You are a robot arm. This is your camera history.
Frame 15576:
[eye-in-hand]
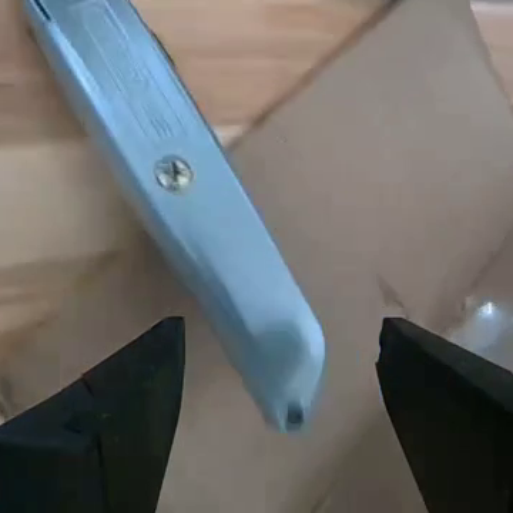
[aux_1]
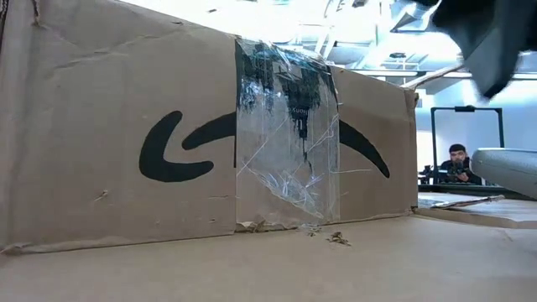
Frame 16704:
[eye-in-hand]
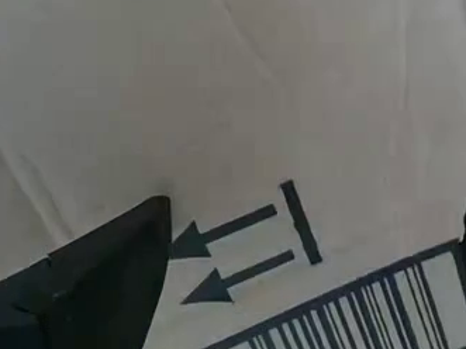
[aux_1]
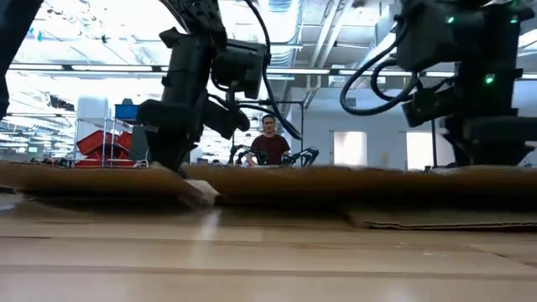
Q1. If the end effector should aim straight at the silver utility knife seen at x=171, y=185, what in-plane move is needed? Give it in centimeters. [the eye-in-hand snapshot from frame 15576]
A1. Left 2.9 centimetres, up 3.0 centimetres

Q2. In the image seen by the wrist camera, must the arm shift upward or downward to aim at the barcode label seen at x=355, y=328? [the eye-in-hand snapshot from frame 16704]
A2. Down

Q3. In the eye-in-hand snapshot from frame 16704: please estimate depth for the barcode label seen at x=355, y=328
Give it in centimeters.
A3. 14.8 centimetres

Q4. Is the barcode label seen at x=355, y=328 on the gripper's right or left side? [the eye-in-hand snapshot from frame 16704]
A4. Right

